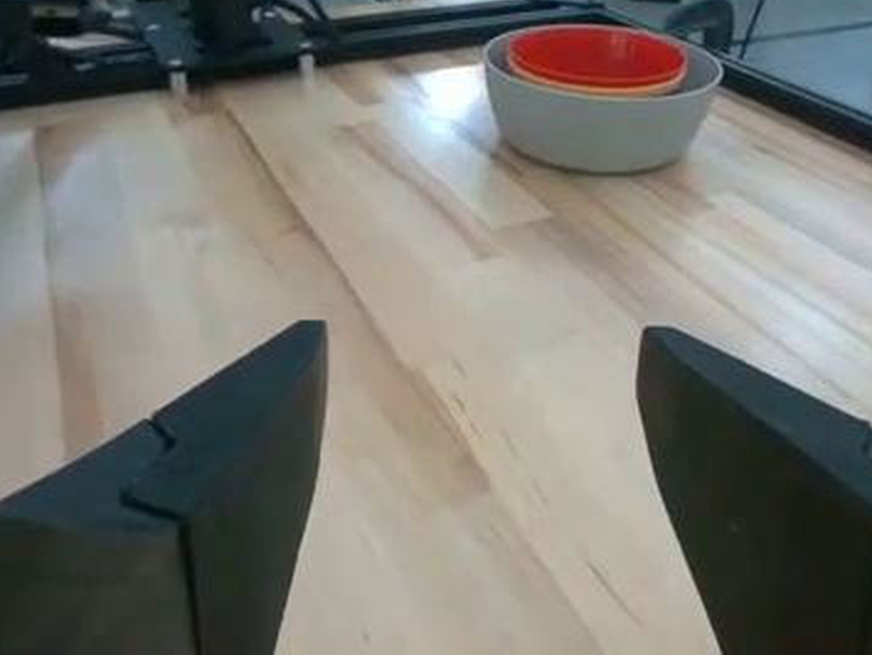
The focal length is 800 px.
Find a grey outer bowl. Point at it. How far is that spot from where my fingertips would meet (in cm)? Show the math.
Where the fingertips would meet: pixel (501, 354), depth ≈ 10.9 cm
Grey outer bowl: pixel (587, 134), depth ≈ 49.9 cm
Ahead = object depth - fingertip depth = 49.9 - 10.9 = 39.0 cm
Right of the fingertips ≈ 9.1 cm
Down from the fingertips ≈ -7.0 cm
Distance = √(ahead² + right² + down²) = √(39.0² + 9.1² + (-7.0)²) = 40.7 cm
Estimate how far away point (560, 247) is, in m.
0.44
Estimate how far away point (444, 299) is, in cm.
39.7
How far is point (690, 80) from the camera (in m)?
0.55
